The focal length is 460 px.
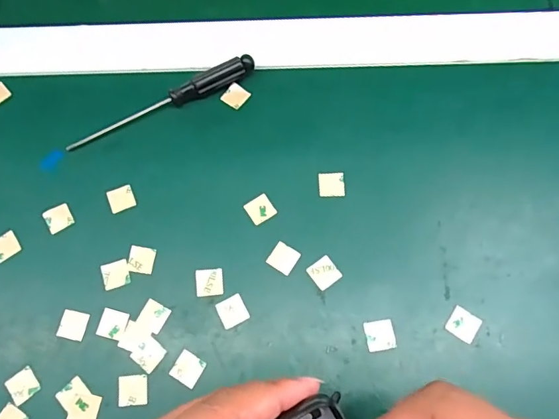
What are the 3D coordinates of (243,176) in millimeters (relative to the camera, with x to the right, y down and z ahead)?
(-23, -21, 290)

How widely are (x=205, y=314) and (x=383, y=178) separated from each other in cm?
13.7

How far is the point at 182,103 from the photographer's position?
11.95 inches

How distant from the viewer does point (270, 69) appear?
12.34 inches

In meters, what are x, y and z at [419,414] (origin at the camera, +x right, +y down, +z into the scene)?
(0.053, 0.078, 0.176)

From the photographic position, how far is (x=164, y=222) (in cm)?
27.9

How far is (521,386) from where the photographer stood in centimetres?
24.8

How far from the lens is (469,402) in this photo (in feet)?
0.566

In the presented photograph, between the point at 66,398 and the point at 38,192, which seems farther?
the point at 38,192

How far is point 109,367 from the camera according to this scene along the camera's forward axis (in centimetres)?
25.2

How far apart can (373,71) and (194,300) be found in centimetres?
19.0

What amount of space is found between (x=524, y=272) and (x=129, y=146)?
0.836ft

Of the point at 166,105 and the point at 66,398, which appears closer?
the point at 66,398

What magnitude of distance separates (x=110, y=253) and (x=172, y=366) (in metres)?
0.078

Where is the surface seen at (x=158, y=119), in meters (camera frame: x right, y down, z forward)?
(-0.081, -0.061, 0.304)

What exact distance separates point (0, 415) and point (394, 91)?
30.3cm

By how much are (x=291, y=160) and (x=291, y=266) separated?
69 mm

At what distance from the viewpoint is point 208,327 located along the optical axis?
0.258m

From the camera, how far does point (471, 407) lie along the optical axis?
6.71 inches

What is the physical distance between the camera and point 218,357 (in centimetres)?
25.2
